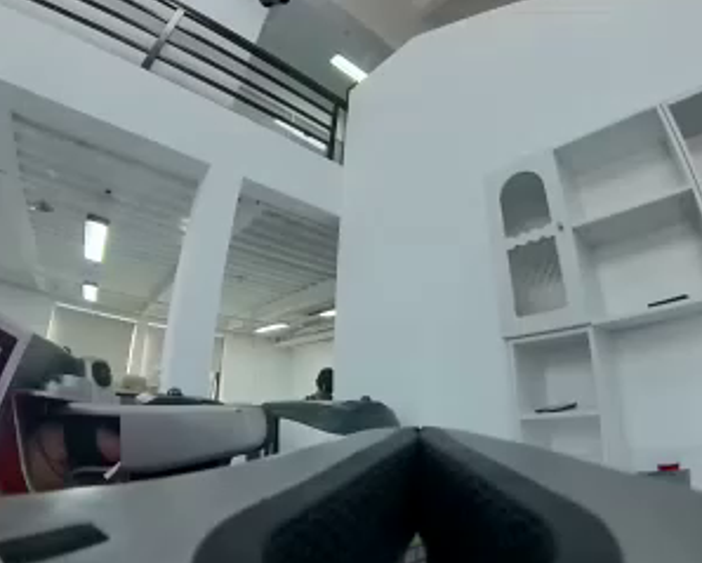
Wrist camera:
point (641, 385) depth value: 2.9 ft
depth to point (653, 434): 2.7 ft
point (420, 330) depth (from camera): 5.7 ft
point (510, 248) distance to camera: 3.7 ft
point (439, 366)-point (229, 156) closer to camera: Point (439, 366)
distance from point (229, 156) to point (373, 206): 3.1 ft
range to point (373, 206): 7.4 ft
